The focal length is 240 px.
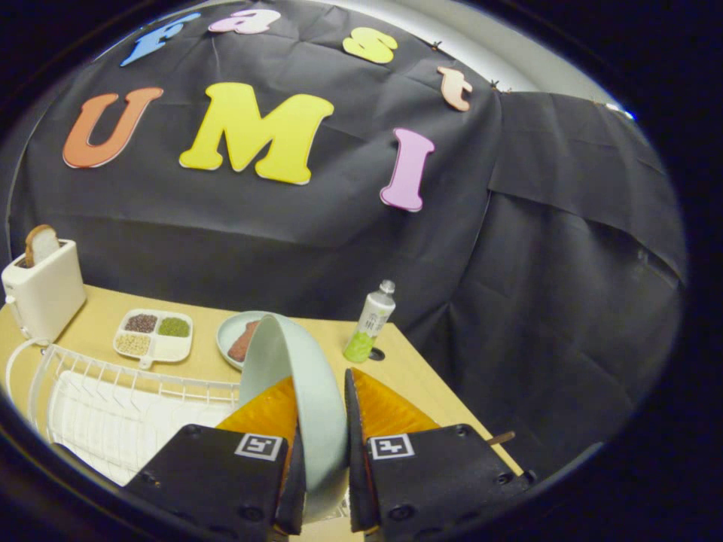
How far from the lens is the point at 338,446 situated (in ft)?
0.240

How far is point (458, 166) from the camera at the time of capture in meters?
0.771

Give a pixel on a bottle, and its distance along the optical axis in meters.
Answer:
(371, 322), 0.489 meters

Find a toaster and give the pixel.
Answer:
[44, 290]

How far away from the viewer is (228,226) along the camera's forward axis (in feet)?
1.788

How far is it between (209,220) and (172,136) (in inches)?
11.66

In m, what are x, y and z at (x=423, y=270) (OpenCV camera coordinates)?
(0.231, -0.002, 0.880)

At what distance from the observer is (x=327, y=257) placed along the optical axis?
702 mm

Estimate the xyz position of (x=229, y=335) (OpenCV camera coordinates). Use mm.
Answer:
(-284, 162, 455)

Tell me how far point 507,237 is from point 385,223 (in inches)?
20.18

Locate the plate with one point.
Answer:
[302,391]

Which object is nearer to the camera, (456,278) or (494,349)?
(494,349)

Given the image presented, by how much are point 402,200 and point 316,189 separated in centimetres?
28.1

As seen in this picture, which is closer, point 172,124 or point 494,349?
point 172,124

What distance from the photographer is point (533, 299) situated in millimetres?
710

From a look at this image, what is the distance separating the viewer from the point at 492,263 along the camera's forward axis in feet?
2.872

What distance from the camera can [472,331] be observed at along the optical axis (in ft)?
2.973

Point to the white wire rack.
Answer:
(121, 398)

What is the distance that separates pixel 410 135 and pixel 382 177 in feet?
0.693

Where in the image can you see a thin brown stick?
(500, 437)

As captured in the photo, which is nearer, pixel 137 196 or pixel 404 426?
pixel 404 426

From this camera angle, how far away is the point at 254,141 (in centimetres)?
48.4
